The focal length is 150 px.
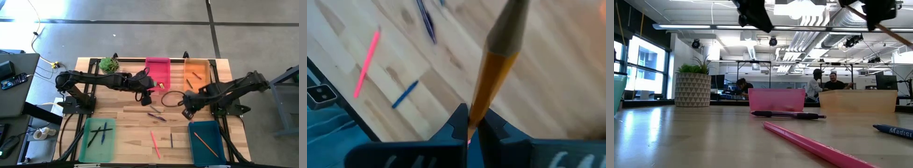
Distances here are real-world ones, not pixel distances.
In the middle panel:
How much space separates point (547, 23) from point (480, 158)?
0.28 m

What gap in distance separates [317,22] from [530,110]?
49.0 centimetres

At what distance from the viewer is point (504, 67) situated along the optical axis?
0.170 feet

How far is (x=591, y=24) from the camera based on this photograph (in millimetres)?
231

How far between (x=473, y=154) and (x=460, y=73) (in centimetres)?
17.0

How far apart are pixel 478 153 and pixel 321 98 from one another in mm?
354

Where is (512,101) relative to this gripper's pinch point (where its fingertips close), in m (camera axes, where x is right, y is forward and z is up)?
(0.086, 0.168, -0.011)

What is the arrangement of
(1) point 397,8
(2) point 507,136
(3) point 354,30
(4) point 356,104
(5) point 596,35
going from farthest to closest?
(4) point 356,104 → (3) point 354,30 → (1) point 397,8 → (5) point 596,35 → (2) point 507,136

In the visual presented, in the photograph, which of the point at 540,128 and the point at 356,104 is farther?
the point at 356,104

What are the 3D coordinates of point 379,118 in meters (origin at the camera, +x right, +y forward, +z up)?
(-0.183, 0.349, -0.079)

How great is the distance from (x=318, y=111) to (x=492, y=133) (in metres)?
0.48

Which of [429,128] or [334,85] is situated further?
[334,85]

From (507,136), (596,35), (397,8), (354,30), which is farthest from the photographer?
(354,30)

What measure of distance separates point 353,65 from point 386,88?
0.311ft

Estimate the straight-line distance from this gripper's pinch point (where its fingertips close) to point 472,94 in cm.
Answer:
18.2

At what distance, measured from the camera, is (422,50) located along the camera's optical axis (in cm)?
29.7

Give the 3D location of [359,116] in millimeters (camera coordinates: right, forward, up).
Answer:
(-240, 362, -78)

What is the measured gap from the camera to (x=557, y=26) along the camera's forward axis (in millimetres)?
241

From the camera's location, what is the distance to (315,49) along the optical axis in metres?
0.35

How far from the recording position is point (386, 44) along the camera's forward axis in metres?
0.31

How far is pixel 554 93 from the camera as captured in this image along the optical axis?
0.849 feet

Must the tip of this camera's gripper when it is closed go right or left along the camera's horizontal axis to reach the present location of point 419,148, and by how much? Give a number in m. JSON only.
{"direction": "left", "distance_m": 0.020}

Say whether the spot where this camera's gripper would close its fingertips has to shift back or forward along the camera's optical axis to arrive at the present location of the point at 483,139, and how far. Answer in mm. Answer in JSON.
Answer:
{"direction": "back", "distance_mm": 27}

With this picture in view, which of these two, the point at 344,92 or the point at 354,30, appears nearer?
the point at 354,30

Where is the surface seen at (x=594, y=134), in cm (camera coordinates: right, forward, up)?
(23.1, 25.6, -8.5)

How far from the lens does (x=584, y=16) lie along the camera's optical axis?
0.757 ft

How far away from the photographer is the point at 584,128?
0.26m
